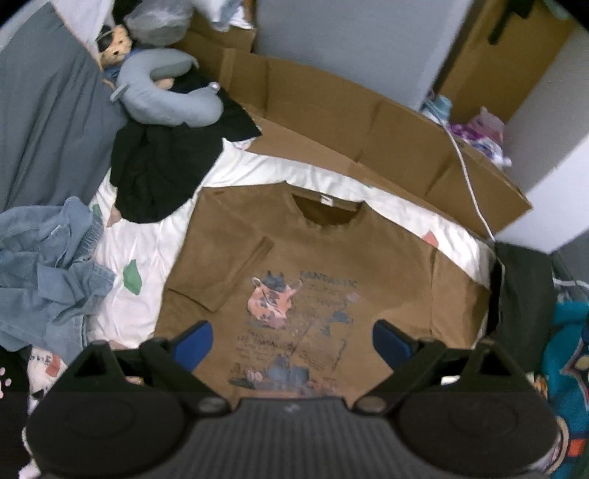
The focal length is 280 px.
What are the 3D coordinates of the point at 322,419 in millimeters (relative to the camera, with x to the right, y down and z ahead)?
(6, 35, 52)

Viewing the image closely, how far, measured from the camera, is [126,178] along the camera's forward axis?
51.1 cm

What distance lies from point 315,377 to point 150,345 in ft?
1.43

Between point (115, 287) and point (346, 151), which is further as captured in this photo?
point (346, 151)

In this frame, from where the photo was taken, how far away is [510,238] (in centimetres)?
58.3

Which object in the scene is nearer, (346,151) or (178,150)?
(178,150)

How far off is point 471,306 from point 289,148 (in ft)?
2.01

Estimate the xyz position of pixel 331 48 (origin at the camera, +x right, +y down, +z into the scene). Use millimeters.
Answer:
(88, -476, 488)

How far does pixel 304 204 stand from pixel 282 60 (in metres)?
0.36

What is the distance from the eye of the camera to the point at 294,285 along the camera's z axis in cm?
52.9

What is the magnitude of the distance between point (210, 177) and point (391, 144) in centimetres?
43.1

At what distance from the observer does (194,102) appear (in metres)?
0.51

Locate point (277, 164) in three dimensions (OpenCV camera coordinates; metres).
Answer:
(-0.037, -0.223, 0.633)

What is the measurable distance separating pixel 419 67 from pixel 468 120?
37.0 centimetres

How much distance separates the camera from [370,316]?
519mm

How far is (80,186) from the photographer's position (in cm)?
46.5

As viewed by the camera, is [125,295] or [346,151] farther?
[346,151]

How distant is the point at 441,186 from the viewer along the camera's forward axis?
1.954ft

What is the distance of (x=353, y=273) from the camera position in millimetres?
548

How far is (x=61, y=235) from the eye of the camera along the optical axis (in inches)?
16.12

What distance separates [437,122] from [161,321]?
74.7cm
